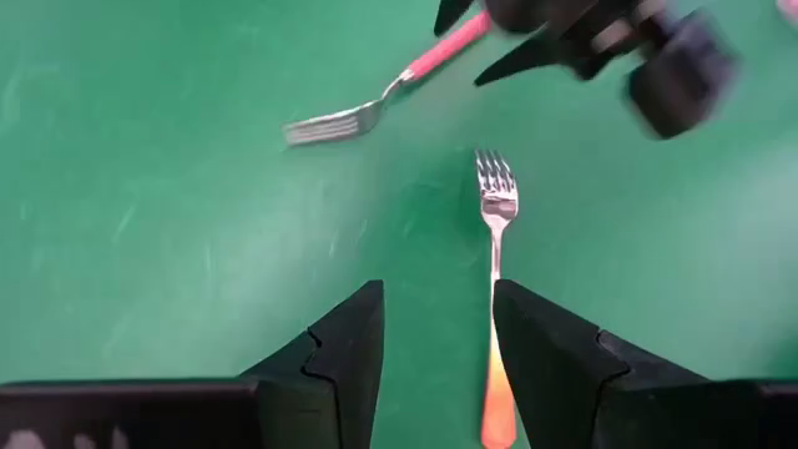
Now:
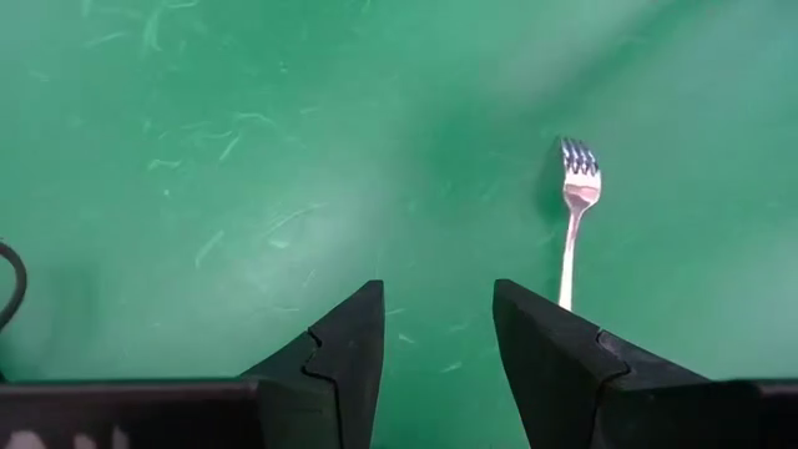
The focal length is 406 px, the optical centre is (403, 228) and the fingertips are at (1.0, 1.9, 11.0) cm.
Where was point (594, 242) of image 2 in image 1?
[519, 254]
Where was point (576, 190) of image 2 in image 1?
[495, 205]
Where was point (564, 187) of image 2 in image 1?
[482, 207]
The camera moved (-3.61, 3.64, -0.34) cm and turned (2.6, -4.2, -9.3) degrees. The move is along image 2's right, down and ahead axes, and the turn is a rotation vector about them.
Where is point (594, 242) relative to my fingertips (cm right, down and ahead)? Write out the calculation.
Same point in image 1: (519, 254)
Lens distortion: small
Without the rotation = (519, 254) rotated by (-2.6, 4.2, 9.3) degrees = (545, 295)
Parallax in y = 295 - 242 = 53 px
Pixels from centre = 295 - 228 = 67 px
Depth = (focal length * move down - pixels from centre * move ahead) / parallax = (406 * 3.64 - 67 * (-0.34)) / 53 = (1477.84 - (-22.78)) / 53 = 1500.62 / 53 = 28.3 cm
Right of the camera = (x - centre x) * depth / focal length = (594 - 403) * 28.3 / 406 = 13.3 cm
Down from the camera = (y - centre y) * depth / focal length = (242 - 228) * 28.3 / 406 = 1.0 cm
From the fingertips = (right, down, depth) - fingertips = (13.3, 1.0, 28.3) - (1.0, 1.9, 11.0) = (12.3, -0.9, 17.3) cm
Between the fingers? no
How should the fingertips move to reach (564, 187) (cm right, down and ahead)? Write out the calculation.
Same point in image 1: (482, 207)
Lens distortion: small
Without the rotation = (482, 207) rotated by (-2.6, 4.2, 9.3) degrees = (514, 241)
Parallax in y = 241 - 187 = 54 px
Pixels from centre = 241 - 228 = 13 px
Depth = (focal length * move down - pixels from centre * move ahead) / parallax = (406 * 3.64 - 13 * (-0.34)) / 54 = (1477.84 - (-4.42)) / 54 = 1482.26 / 54 = 27.4 cm
Right of the camera = (x - centre x) * depth / focal length = (564 - 403) * 27.4 / 406 = 10.9 cm
Down from the camera = (y - centre y) * depth / focal length = (187 - 228) * 27.4 / 406 = -2.8 cm
From the fingertips = (right, down, depth) - fingertips = (10.9, -2.8, 27.4) - (1.0, 1.9, 11.0) = (9.9, -4.7, 16.4) cm
Between the fingers? no
